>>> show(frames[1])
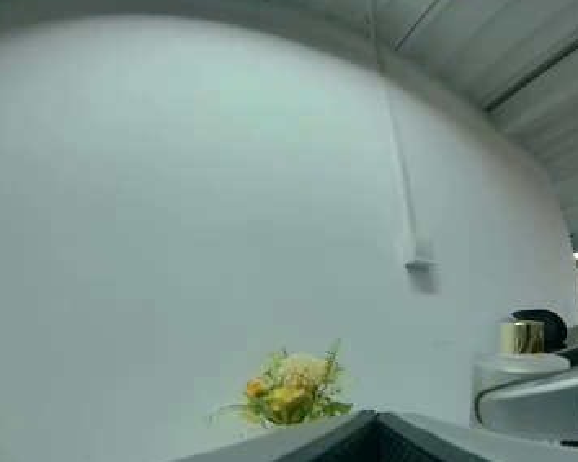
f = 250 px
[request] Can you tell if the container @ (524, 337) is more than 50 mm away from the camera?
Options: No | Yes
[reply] Yes
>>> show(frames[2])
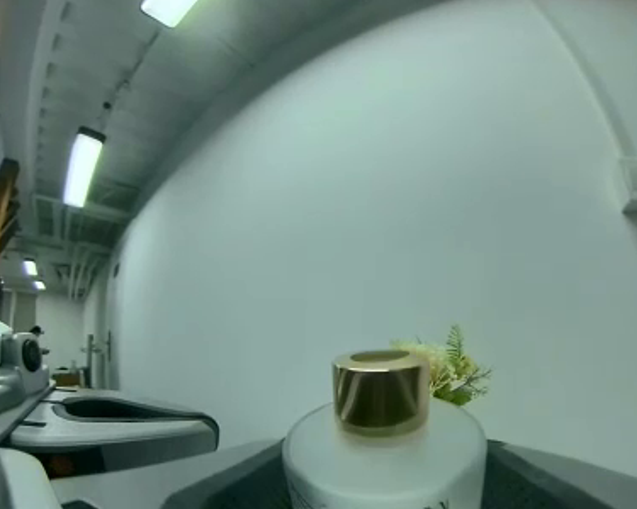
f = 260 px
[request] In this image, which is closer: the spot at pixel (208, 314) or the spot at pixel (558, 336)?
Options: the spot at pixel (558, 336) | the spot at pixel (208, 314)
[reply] the spot at pixel (558, 336)
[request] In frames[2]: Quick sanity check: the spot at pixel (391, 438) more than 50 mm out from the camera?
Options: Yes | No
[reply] Yes
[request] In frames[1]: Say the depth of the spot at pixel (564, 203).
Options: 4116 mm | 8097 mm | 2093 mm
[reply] 2093 mm
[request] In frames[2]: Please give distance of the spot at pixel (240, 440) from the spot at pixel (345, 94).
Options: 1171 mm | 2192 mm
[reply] 1171 mm
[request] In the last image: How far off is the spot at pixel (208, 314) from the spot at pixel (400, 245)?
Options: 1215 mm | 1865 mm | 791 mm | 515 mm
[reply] 791 mm
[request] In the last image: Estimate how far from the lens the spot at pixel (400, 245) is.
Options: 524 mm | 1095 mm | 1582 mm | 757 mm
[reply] 524 mm
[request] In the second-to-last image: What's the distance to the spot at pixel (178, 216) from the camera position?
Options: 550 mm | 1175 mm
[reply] 550 mm
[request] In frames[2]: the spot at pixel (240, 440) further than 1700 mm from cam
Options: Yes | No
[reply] No
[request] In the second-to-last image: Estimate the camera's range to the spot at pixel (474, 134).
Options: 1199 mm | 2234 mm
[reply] 1199 mm
